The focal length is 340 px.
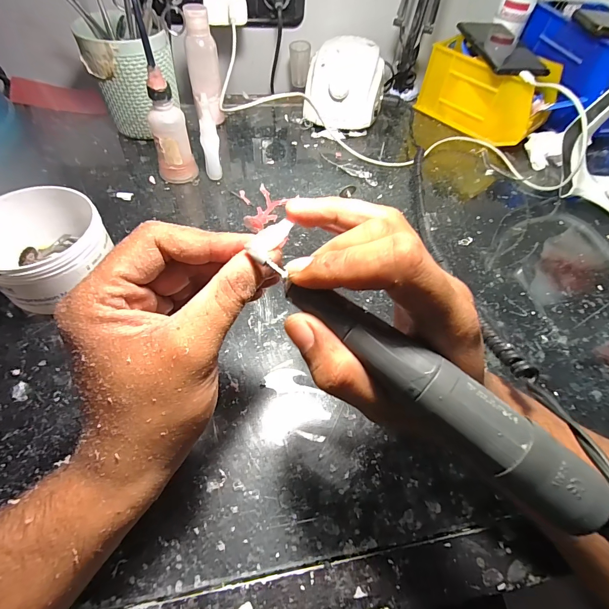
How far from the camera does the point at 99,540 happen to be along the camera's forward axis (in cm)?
14.7

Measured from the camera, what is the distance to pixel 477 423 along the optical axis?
0.414ft

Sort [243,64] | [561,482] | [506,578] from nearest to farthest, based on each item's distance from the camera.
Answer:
[561,482] → [506,578] → [243,64]

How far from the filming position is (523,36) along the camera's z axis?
0.546 metres

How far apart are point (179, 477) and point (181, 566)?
0.047 metres

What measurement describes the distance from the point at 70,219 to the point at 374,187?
0.331 metres

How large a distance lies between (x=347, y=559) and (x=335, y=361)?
0.149 m

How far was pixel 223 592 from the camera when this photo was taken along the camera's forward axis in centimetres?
19.3

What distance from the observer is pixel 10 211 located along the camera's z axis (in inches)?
10.94

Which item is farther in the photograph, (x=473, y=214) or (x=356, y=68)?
(x=356, y=68)

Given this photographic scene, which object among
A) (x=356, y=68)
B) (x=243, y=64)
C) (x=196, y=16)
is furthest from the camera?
(x=243, y=64)

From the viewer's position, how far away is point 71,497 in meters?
0.145

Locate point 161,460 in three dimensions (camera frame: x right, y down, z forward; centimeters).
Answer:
(-6.5, 7.2, 15.5)

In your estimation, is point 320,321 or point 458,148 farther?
point 458,148

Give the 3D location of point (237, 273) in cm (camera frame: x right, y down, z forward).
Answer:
(-3.2, -1.4, 15.9)

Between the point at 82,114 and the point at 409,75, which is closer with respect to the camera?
the point at 82,114

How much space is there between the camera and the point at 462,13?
1.678ft

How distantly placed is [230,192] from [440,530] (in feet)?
1.203

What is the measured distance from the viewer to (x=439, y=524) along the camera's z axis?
22.0cm

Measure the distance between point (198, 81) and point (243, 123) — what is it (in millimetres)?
78

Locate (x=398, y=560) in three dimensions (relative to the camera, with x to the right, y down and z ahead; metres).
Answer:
(0.058, 0.157, 0.207)

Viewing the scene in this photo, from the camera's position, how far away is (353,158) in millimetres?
443

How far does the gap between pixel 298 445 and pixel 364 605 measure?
0.094m
